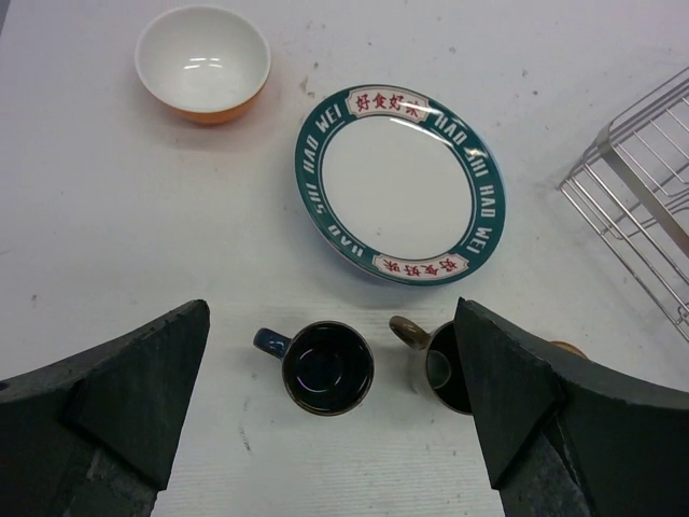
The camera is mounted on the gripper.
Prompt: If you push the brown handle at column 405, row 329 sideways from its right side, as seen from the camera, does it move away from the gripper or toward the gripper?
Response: toward the gripper

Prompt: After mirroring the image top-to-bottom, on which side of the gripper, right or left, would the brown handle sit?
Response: right

